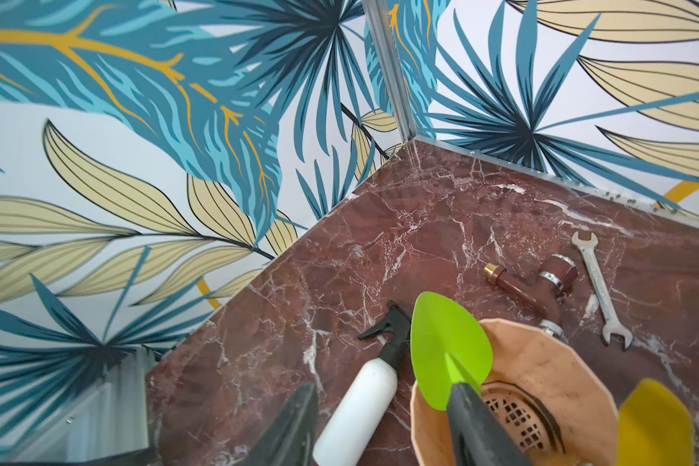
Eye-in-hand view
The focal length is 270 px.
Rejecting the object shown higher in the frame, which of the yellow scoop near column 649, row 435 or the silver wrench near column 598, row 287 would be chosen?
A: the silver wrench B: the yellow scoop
B
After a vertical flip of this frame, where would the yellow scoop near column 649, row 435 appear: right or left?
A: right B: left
A
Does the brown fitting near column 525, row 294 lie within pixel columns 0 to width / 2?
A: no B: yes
A
